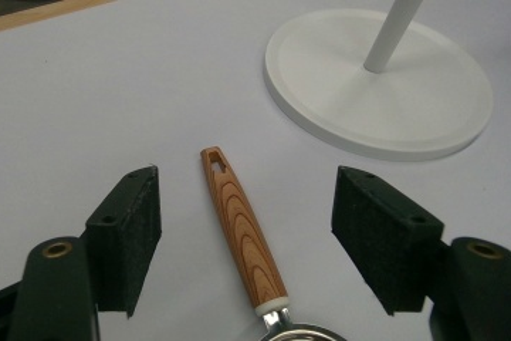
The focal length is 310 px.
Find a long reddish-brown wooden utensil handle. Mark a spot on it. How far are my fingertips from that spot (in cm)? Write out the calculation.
Where the fingertips would meet: pixel (240, 191), depth ≈ 11.4 cm
Long reddish-brown wooden utensil handle: pixel (257, 267), depth ≈ 17.2 cm
Ahead = object depth − fingertip depth = 17.2 − 11.4 = 5.8 cm
Right of the fingertips ≈ 1.4 cm
Down from the fingertips ≈ 4.7 cm
Straight-line distance = √(ahead² + right² + down²) = √(5.8² + 1.4² + 4.7²) = 7.6 cm
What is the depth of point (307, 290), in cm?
18.5
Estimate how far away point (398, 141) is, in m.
0.244
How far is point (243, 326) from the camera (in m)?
0.173
